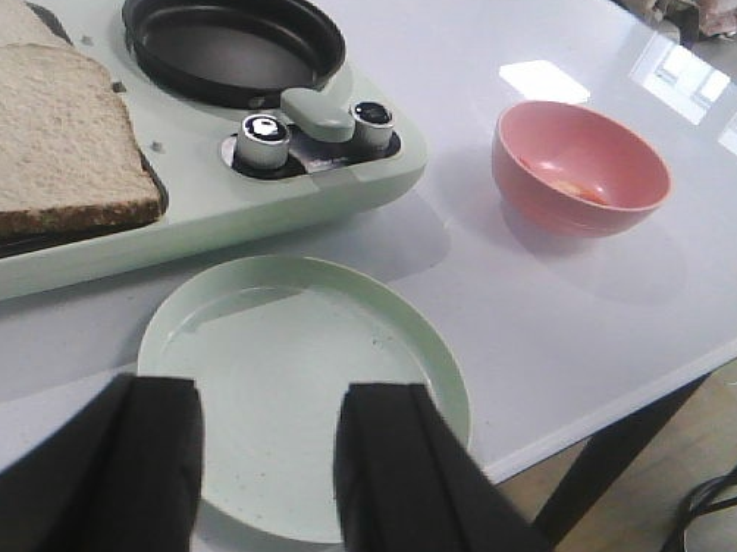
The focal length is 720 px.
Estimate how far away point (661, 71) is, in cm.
81.2
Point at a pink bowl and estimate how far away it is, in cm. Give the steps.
Position in the image: (573, 169)
Endpoints: (492, 156), (670, 186)
Apparent size = √((670 - 492)² + (186 - 156)²) = 181 px
Real size ≈ 13.6 cm
Depth = focal length × real size / apparent size = 720 × 13.6 / 181 = 54.1 cm
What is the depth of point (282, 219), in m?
0.457
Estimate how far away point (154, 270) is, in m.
0.459
